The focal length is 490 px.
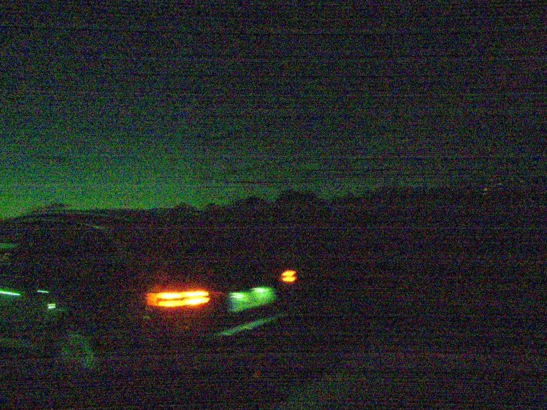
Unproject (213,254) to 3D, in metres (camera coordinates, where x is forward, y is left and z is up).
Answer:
(3.19, 0.38, -0.30)

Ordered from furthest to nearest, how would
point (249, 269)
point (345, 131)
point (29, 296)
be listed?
point (345, 131)
point (29, 296)
point (249, 269)

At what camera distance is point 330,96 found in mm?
25692

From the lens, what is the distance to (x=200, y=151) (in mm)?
28595

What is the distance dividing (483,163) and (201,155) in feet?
51.4

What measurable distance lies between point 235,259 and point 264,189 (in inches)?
853

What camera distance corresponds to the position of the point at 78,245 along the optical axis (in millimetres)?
4010

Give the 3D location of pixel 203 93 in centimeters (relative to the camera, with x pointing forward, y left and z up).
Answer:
(2910, 402, 627)

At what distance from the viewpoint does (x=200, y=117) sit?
28709 millimetres

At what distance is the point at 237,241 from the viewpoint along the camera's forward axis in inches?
126

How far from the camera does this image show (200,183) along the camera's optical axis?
2843 centimetres

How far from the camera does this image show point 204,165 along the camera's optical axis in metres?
28.7

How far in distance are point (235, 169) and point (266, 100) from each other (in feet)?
16.9

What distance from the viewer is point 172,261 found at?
3.65 m

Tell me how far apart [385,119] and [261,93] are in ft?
21.1

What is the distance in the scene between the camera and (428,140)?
21.4 meters

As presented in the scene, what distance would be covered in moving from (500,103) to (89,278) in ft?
63.8

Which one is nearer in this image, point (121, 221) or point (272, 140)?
point (121, 221)

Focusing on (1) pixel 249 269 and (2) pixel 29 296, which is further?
(2) pixel 29 296

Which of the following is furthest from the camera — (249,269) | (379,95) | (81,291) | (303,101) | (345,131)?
(303,101)

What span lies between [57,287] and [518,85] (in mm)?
15915

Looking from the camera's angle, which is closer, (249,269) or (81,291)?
(249,269)

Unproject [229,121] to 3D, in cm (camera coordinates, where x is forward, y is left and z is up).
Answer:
(2688, 233, 436)
